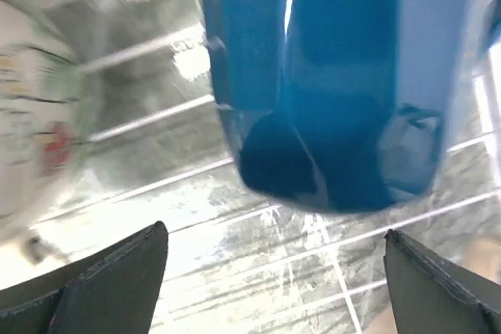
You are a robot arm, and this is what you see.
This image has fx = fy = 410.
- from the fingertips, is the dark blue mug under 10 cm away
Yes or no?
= yes
